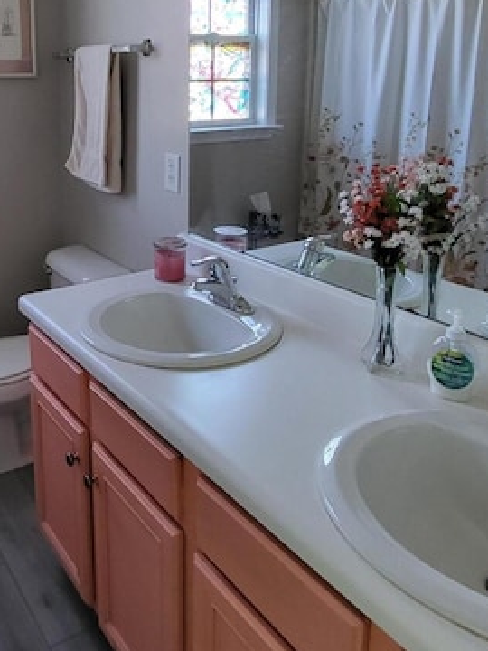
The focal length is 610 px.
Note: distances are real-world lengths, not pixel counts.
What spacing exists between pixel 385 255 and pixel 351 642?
634 millimetres

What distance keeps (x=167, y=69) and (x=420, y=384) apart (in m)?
1.19

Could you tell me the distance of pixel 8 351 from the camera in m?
2.26

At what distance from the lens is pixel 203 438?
1088 millimetres

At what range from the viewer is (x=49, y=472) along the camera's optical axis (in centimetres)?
171

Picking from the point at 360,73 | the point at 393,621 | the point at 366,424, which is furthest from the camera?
the point at 360,73

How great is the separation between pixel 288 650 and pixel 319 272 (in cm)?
83

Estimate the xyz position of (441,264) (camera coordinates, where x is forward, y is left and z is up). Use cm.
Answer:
(133, -38, 14)

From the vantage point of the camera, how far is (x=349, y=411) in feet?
3.95

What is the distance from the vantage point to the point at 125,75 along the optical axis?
2.00m

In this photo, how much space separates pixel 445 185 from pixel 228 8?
0.81m

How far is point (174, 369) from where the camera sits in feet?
4.26

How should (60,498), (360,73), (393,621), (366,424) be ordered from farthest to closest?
1. (60,498)
2. (360,73)
3. (366,424)
4. (393,621)

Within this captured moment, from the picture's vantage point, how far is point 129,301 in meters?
1.62

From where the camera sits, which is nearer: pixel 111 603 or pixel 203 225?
pixel 111 603

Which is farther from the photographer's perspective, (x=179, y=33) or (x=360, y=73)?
(x=179, y=33)

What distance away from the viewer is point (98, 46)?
204cm

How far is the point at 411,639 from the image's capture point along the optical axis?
0.80m

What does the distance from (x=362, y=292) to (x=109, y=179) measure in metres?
1.06

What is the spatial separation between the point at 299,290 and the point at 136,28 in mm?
1070

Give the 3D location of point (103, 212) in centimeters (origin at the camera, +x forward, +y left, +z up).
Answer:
(234, 56, 46)

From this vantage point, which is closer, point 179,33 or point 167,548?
point 167,548

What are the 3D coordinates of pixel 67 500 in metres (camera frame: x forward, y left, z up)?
(1.64, 0.47, -0.44)
